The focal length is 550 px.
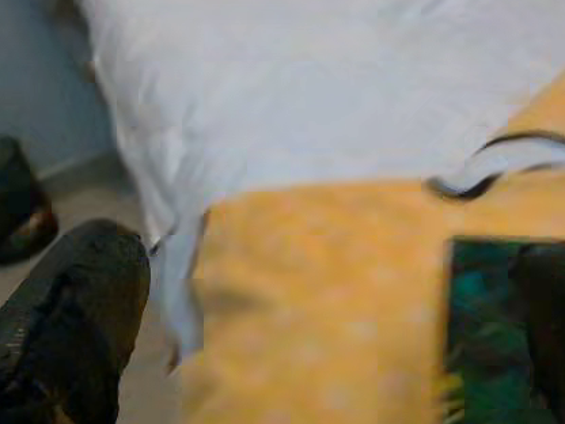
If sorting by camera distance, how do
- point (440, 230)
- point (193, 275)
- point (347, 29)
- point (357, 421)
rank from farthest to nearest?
point (347, 29)
point (193, 275)
point (440, 230)
point (357, 421)

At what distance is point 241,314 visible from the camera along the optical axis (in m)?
0.292

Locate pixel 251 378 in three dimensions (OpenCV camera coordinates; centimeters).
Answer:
(-1.4, 7.6, 25.4)

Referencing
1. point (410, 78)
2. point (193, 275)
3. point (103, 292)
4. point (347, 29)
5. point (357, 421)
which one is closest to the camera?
point (103, 292)

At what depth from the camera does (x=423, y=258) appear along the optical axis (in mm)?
250

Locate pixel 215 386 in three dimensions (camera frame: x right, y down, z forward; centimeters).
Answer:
(-3.3, 8.6, 27.1)

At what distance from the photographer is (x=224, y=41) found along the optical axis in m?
0.647

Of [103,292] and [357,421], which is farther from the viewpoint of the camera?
[357,421]

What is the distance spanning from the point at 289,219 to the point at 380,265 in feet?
0.272

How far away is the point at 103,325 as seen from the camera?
3.09 inches

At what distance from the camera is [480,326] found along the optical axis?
0.212m

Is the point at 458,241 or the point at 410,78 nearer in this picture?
the point at 458,241

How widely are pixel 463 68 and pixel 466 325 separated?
0.298 metres

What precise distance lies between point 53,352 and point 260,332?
20.9cm

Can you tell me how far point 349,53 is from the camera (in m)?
0.530

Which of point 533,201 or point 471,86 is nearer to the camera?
point 533,201

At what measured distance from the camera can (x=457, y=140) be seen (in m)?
0.371

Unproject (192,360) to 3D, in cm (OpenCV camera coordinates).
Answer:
(-5.1, 8.4, 31.2)

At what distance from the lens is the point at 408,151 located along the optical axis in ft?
1.239

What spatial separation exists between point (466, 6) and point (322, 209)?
35.1cm

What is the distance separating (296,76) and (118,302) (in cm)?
46.1

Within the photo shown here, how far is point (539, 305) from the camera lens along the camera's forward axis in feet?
0.302

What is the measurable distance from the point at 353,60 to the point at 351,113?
0.324 ft
